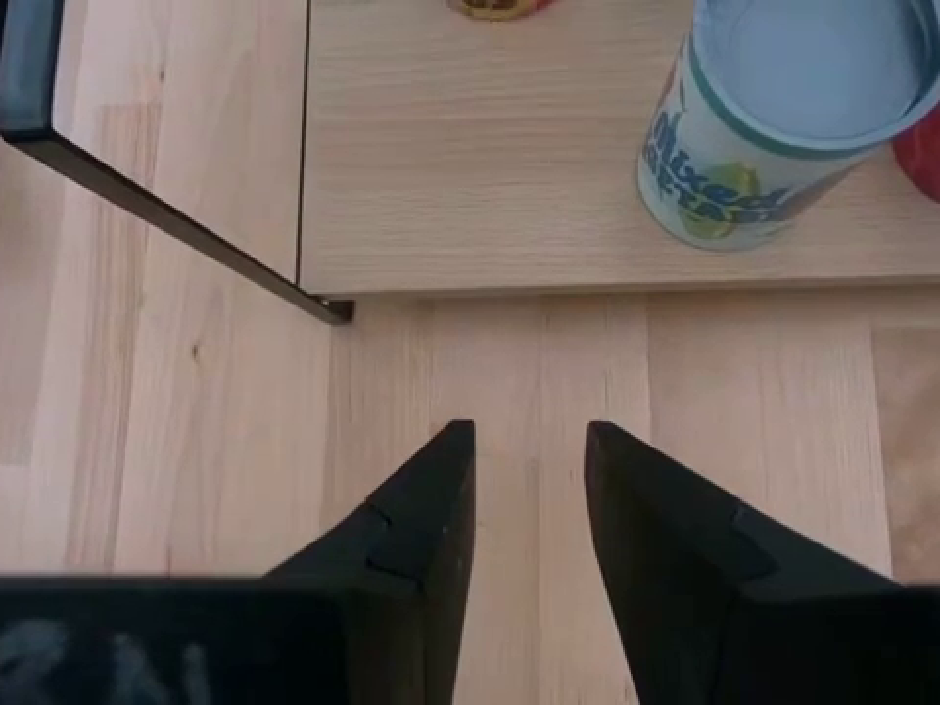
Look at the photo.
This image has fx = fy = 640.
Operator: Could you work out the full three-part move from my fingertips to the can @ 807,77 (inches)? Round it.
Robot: Right 3 inches; up 3 inches; forward 3 inches.
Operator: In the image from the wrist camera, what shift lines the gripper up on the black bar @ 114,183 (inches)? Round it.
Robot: Left 3 inches; up 2 inches.
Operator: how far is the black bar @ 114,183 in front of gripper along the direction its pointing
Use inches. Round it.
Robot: 2 inches.
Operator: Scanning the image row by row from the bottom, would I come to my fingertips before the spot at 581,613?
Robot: No.
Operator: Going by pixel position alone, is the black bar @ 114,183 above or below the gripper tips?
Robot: Above.
